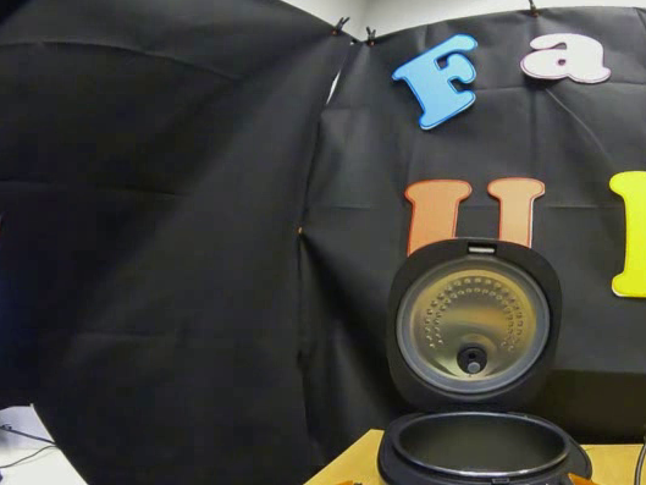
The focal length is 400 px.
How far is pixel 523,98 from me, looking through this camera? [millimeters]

roughly 795mm

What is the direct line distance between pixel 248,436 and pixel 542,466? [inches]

roughly 29.9in

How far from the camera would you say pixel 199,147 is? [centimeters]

roughly 90.1cm

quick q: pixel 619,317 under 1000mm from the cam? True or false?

true

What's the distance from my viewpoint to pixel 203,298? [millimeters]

roughly 854mm

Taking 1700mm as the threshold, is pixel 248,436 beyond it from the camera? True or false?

false

